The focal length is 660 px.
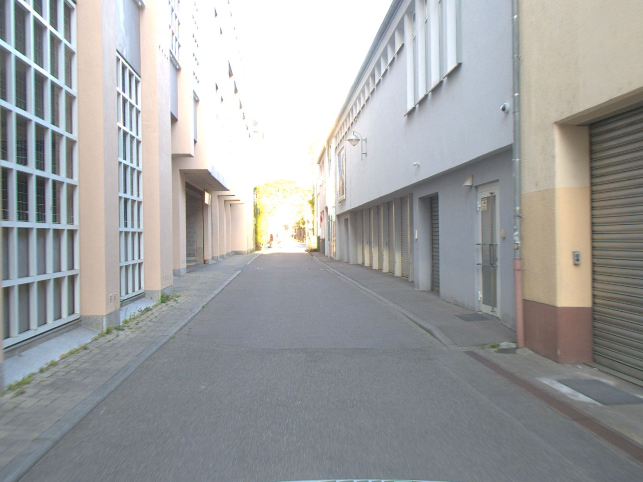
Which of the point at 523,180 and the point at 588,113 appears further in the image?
the point at 523,180

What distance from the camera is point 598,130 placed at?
7.69 metres

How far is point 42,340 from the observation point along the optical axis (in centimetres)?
789

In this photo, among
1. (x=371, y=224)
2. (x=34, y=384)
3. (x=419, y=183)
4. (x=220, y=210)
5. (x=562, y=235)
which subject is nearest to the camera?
(x=34, y=384)

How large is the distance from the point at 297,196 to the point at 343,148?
34.5m

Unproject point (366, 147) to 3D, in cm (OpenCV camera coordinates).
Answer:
(177, -346, 2558)

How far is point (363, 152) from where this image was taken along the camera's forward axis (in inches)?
1042

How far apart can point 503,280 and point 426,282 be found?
6.30m

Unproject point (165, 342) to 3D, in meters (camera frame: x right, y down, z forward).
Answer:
(-2.17, 1.36, 9.29)

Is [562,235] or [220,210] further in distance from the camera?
[220,210]

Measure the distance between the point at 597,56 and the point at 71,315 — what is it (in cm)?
733

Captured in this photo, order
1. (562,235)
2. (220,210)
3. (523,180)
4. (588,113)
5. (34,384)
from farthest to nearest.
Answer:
(220,210) > (523,180) > (562,235) > (588,113) > (34,384)

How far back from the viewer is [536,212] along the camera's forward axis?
8.79 meters

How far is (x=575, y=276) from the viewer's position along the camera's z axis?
26.5 feet

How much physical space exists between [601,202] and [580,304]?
3.99ft

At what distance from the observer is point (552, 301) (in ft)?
27.5

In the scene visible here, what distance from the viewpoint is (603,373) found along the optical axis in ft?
24.2

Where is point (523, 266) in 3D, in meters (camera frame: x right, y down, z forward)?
(2.80, 0.34, 9.11)

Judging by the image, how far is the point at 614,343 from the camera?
7.73 metres

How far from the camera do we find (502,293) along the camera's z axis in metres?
10.9

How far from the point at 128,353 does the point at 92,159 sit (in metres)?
2.91

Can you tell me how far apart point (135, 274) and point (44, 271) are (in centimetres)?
501

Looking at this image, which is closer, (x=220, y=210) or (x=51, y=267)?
(x=51, y=267)
